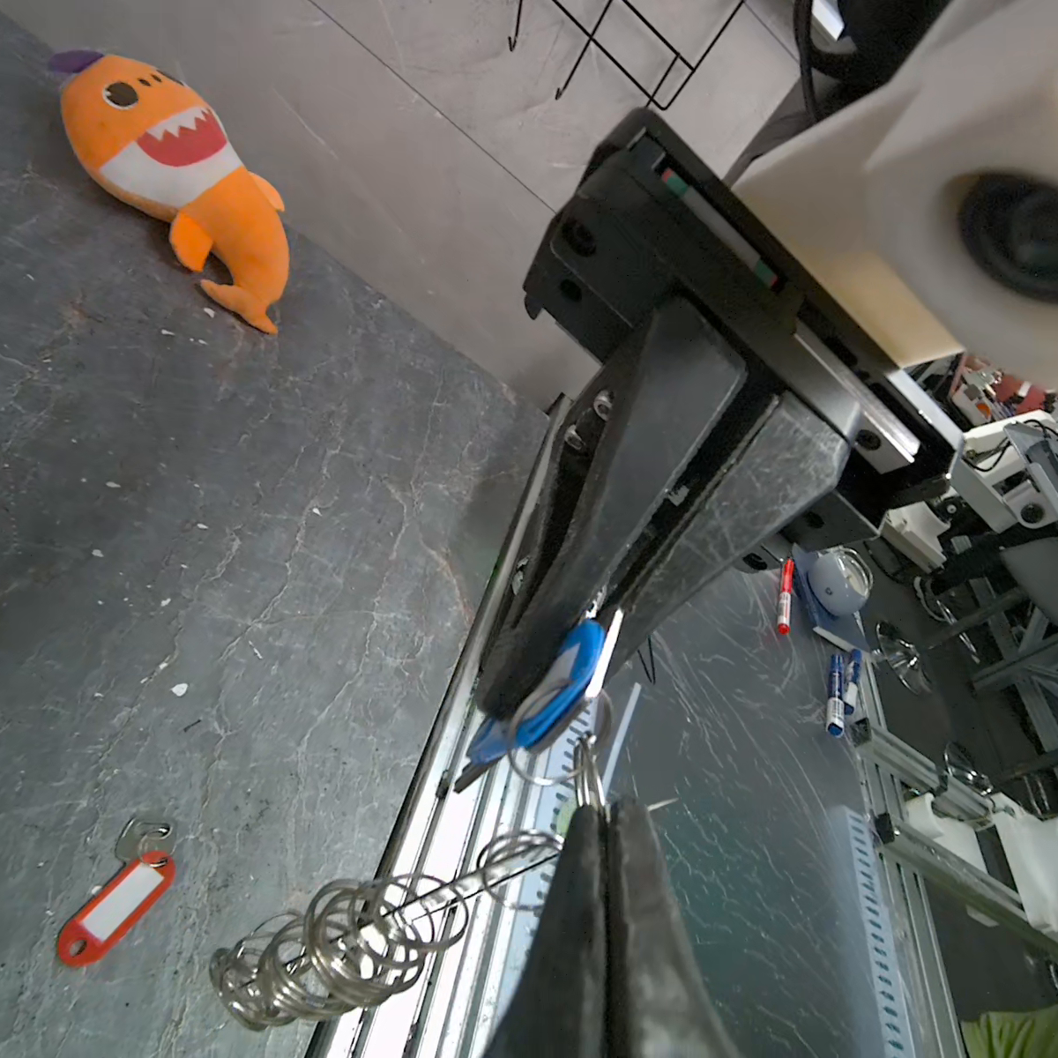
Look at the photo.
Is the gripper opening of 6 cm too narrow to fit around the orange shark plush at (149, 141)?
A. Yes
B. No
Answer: A.
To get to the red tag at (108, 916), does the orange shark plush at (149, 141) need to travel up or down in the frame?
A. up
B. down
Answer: B.
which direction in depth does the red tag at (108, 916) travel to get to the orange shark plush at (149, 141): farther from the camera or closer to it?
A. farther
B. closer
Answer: A.
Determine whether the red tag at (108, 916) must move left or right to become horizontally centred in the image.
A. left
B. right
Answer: B.
